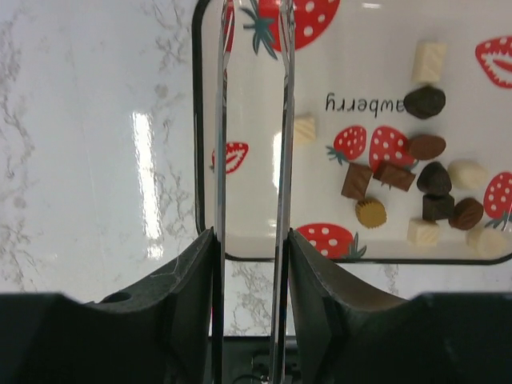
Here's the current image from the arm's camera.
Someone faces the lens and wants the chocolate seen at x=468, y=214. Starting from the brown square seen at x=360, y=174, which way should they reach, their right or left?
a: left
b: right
a
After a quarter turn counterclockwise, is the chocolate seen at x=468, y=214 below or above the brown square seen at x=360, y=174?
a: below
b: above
b
